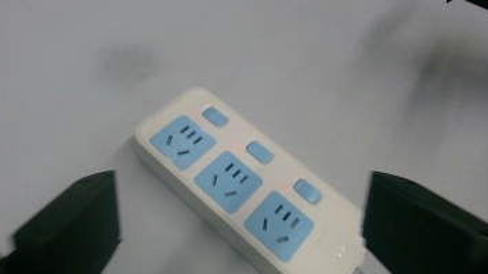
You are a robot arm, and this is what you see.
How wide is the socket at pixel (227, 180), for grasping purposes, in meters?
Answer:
Approx. 0.033 meters
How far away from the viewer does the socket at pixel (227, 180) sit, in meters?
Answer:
Approx. 0.199 meters
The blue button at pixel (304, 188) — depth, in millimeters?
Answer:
Approx. 203 millimeters
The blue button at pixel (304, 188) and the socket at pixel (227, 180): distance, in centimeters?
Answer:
Approx. 5.3 centimeters
